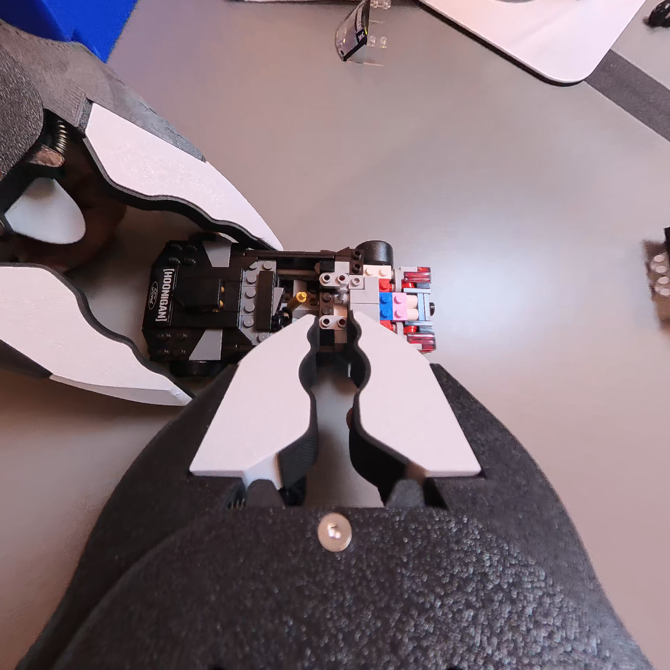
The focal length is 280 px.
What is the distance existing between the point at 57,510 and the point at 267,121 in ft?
0.889

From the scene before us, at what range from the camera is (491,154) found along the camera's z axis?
209mm

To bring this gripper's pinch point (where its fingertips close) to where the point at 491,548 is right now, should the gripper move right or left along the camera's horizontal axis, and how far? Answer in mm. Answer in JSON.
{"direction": "right", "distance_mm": 27}

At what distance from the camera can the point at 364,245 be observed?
16.1 centimetres

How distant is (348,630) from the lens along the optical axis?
3.9 centimetres

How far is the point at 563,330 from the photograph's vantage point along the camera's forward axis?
0.181 metres

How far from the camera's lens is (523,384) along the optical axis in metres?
0.172

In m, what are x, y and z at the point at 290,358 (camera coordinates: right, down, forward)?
(-0.016, 0.008, 0.098)

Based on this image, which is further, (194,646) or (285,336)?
(285,336)

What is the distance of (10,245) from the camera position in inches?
4.28

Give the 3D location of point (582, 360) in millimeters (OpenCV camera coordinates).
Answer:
(156, 16, 177)

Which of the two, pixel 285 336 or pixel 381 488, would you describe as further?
pixel 285 336

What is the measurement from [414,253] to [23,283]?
18.9cm

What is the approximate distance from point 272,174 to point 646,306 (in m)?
0.268

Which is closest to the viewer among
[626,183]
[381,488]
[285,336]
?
[381,488]

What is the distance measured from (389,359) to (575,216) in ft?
0.677

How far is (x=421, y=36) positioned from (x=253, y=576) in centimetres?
34.9

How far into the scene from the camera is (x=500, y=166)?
0.207 m

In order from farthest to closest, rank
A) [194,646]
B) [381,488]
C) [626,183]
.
[626,183]
[381,488]
[194,646]

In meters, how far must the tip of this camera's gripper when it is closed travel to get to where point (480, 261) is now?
0.116

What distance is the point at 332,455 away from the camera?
0.518 ft

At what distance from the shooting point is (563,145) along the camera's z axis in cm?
21.4

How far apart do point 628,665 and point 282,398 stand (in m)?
0.076

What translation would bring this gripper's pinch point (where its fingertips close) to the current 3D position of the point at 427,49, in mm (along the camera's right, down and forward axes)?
(76, -224, 84)

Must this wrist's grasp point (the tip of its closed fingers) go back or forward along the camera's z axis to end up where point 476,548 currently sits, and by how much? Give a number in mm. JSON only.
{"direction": "back", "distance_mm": 97}

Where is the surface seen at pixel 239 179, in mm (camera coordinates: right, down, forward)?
(-66, -107, 194)

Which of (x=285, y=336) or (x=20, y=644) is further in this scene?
(x=20, y=644)
